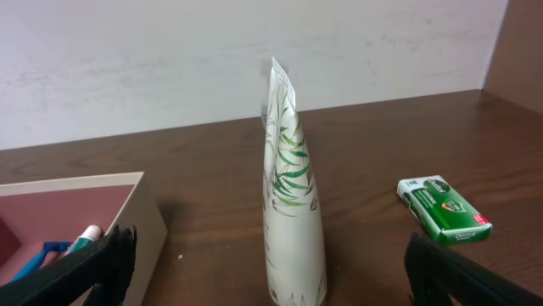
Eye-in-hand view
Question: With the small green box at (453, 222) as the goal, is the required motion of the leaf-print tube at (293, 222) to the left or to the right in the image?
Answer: right

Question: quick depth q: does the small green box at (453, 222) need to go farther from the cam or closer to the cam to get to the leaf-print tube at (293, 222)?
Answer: closer

